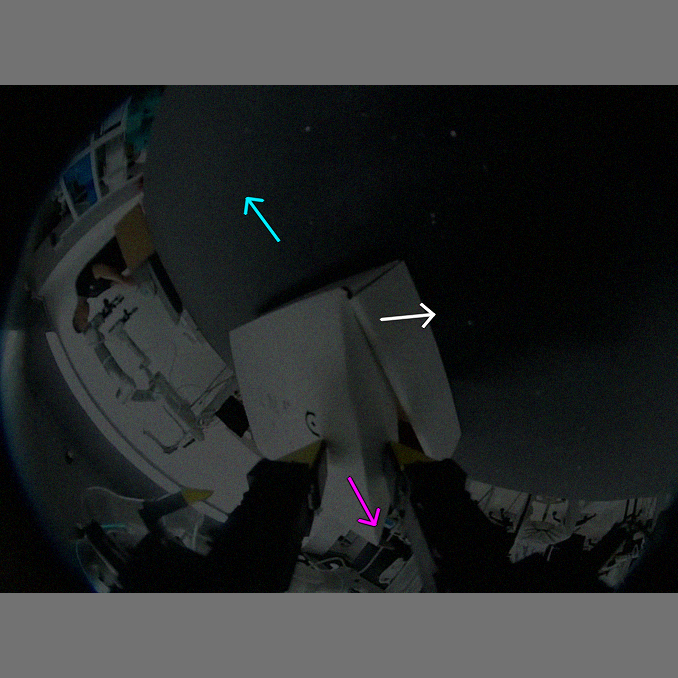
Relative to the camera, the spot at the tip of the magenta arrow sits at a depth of 11 cm.
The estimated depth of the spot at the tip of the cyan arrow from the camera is 12 cm.
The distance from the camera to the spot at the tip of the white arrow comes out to 11 cm.
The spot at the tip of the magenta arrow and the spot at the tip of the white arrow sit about 13 cm from each other.
